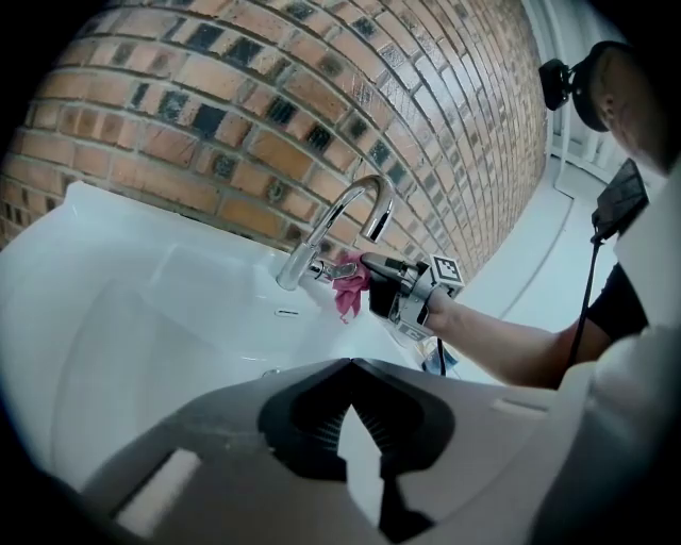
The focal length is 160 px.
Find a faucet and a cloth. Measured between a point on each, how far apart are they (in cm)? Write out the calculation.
Faucet: pixel (301, 262), depth: about 29.7 cm
Cloth: pixel (348, 298), depth: about 31.1 cm
Difference across the image: about 11.3 cm
Depth difference = 31.1 - 29.7 = 1.4 cm
Total distance = sqrt(difference across the image^2 + depth difference^2) = sqrt(11.3^2 + 1.4^2) = 11.4 cm
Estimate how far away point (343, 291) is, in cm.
31.0
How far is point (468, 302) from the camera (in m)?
1.094
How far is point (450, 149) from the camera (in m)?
0.330
